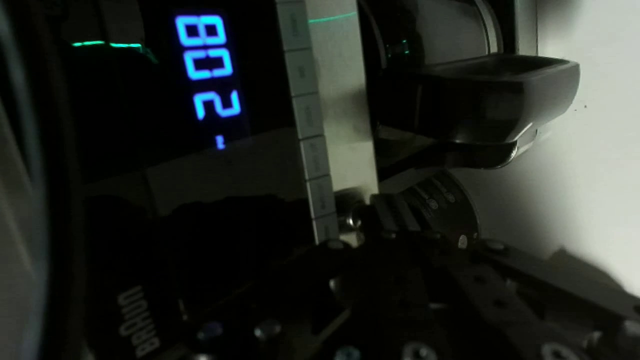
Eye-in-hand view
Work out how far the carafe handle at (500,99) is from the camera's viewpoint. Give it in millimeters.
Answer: 175 mm
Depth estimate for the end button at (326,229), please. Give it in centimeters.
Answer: 15.8 cm
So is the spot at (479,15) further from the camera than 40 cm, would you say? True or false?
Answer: false
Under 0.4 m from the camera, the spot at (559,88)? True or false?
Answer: true
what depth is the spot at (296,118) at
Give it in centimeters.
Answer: 14.1 cm
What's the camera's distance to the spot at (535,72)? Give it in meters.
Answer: 0.193 m
